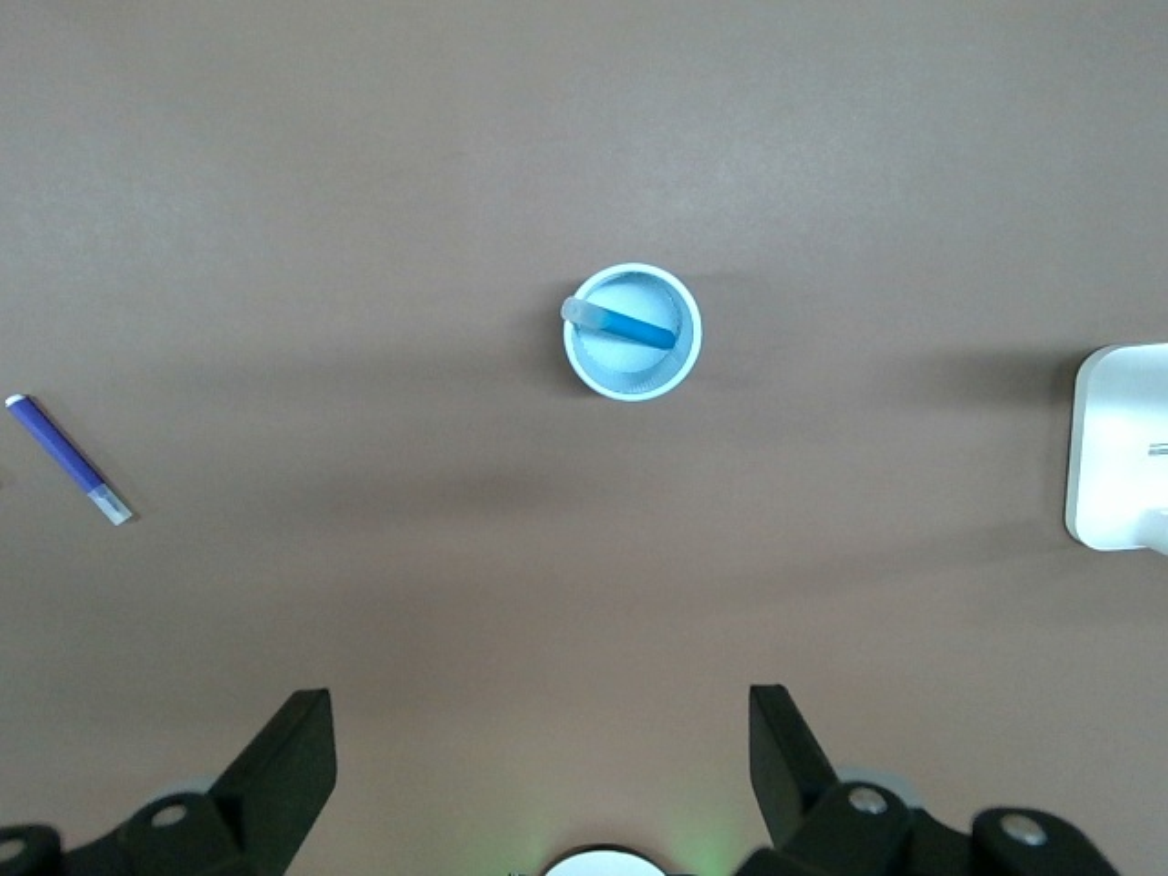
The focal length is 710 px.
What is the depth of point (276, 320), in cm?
56.1
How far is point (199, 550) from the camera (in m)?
0.614
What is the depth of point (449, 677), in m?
0.640
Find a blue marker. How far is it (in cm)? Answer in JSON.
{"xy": [22, 406], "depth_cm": 57.4}
